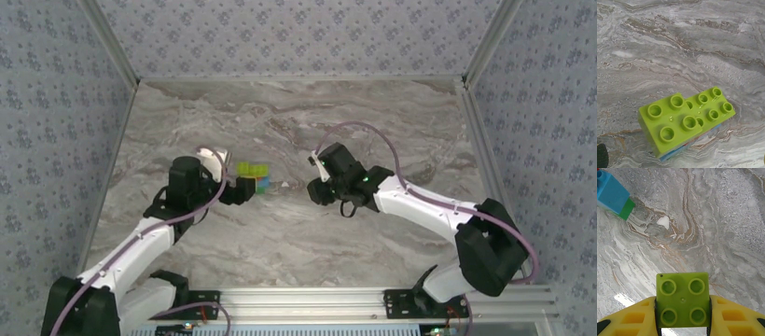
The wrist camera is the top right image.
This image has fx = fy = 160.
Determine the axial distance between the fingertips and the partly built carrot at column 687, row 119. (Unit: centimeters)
2.0 cm
